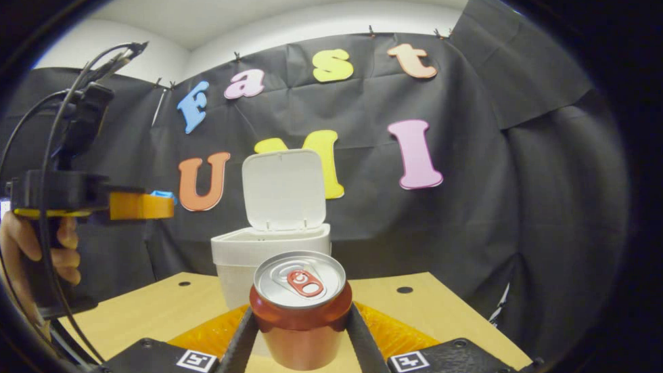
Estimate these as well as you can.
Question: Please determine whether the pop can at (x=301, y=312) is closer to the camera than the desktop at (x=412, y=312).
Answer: Yes

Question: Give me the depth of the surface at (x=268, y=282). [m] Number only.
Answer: 0.102

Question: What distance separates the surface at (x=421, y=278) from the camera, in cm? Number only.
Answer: 67.7

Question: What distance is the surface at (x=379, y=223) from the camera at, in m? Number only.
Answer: 0.756

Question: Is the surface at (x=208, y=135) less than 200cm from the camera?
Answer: Yes

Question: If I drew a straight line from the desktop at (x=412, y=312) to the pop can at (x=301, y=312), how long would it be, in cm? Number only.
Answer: 52.4

